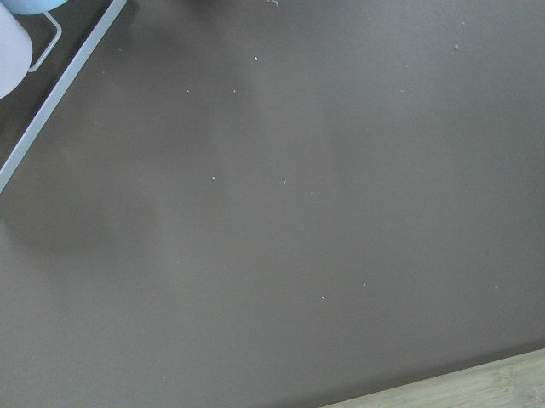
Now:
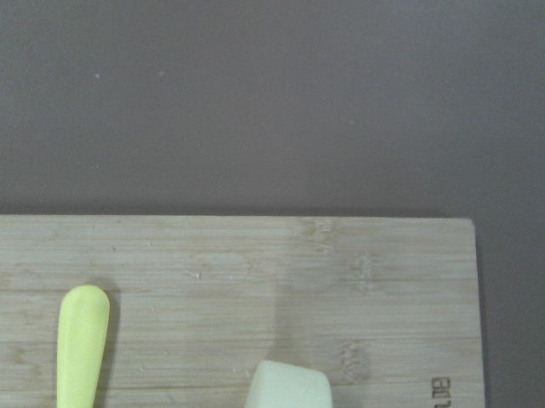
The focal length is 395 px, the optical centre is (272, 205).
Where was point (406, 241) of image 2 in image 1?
out of view
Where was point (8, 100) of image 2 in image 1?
[275, 327]
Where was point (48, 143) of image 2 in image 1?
[309, 350]
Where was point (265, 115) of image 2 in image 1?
[441, 292]
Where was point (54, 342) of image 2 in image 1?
out of view
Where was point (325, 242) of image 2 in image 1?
[511, 376]
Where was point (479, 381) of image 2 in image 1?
out of view
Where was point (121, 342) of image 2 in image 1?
out of view
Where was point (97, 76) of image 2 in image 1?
[327, 294]
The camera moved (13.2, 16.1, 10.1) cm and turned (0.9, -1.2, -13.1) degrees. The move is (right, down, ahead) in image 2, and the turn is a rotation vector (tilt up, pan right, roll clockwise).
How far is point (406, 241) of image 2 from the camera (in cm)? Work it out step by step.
Same point in image 1: out of view, so can't triangulate
Depth ≈ 20.7 cm
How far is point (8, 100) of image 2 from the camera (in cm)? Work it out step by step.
Same point in image 1: (275, 327)
Lens distortion: small
Without the rotation = (275, 327) rotated by (-0.9, 1.2, 13.1) degrees = (255, 332)
Parallax in x = 255 − 8 = 247 px
Pixels from centre = 255 − 272 = -17 px
Depth = (focal length × move right − pixels from centre × move ahead) ÷ parallax = (395 × 13.2 − (-17) × 10.1) ÷ 247 = (5214 − (-171.7)) ÷ 247 = 5385.7 ÷ 247 = 21.8 cm
